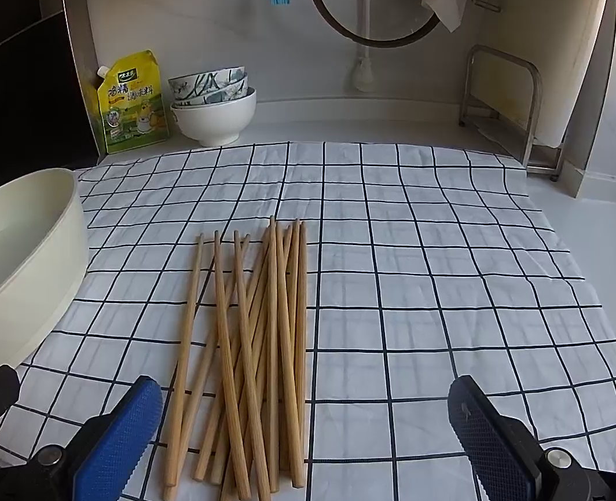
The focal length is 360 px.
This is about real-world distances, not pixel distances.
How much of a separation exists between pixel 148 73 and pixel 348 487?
2.136ft

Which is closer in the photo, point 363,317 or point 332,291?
point 363,317

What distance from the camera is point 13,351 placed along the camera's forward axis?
197 millimetres

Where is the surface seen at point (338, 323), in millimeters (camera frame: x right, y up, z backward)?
(22, -52, -250)

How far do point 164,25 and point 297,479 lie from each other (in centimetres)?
65.5

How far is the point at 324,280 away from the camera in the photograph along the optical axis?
0.285 metres

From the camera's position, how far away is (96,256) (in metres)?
0.326

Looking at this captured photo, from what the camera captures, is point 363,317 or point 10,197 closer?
point 363,317

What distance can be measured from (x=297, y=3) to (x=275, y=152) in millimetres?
284

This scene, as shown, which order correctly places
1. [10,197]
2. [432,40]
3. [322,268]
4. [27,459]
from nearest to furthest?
[27,459], [322,268], [10,197], [432,40]

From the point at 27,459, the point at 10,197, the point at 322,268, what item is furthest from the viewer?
the point at 10,197

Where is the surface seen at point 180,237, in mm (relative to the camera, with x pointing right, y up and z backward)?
(-127, 15, -341)

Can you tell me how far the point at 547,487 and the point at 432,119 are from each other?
65.5 centimetres

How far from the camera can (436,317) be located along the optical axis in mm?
251

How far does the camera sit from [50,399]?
19.3 centimetres

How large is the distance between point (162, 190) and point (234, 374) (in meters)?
0.296

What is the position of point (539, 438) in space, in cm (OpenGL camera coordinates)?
(14.7, -11.3, -16.4)

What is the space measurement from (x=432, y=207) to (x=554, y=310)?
17.0 cm

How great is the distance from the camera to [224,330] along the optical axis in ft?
0.764

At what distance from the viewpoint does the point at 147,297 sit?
10.87 inches

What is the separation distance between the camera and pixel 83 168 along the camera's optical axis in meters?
0.495

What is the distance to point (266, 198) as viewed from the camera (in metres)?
0.389

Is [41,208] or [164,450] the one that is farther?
[41,208]
